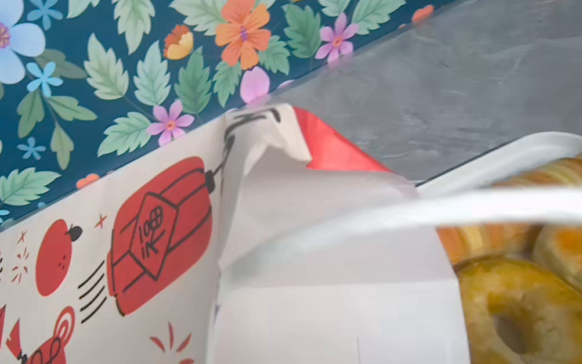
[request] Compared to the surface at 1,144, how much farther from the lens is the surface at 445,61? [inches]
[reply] Just about 4.2 in.
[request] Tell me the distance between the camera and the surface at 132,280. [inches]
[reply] Estimated at 5.2 in.
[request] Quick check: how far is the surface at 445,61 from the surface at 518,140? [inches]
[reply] Approximately 5.7 in.
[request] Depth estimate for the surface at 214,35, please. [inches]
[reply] I'd estimate 18.5 in.
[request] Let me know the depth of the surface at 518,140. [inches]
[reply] Maybe 15.8 in.
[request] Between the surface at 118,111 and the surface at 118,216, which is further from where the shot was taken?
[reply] Farther: the surface at 118,111
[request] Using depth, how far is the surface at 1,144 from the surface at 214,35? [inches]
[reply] roughly 11.0 in
